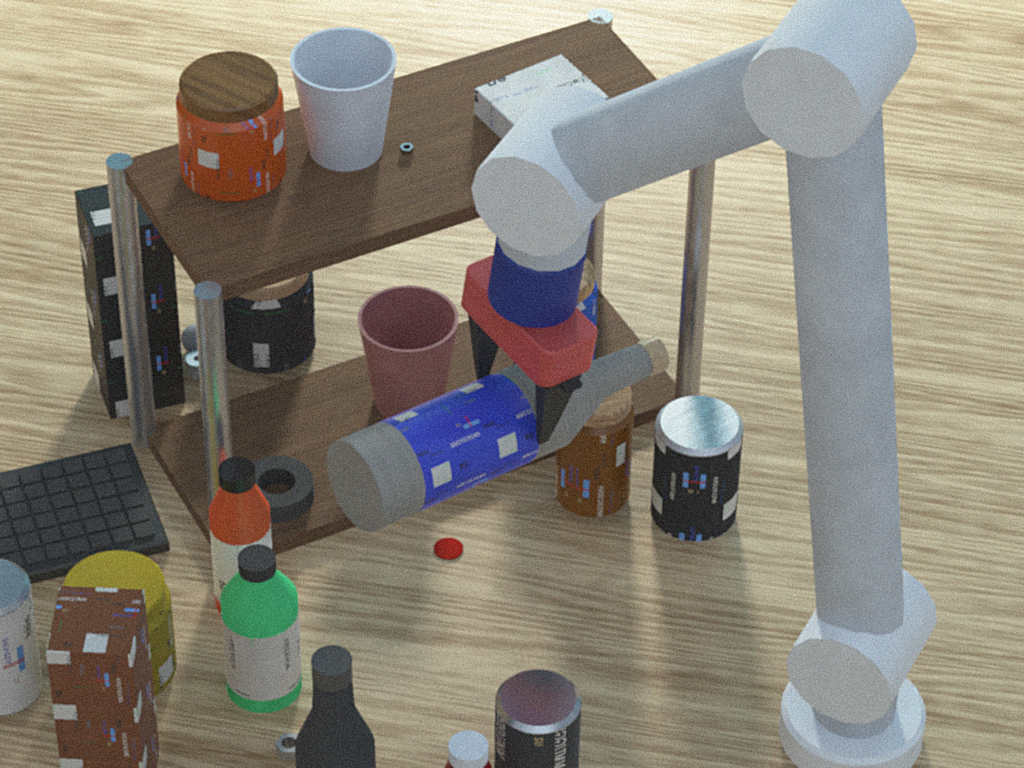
Operator: Looking at this photo, what's the depth of the jar at [598, 460]?
Robot: 2.70m
Operator: If I'm looking through this camera, how far away is the bottle at [261, 634]?
Robot: 2.52m
Operator: Camera-to-spot at pixel [198, 481] range?
Robot: 2.76m
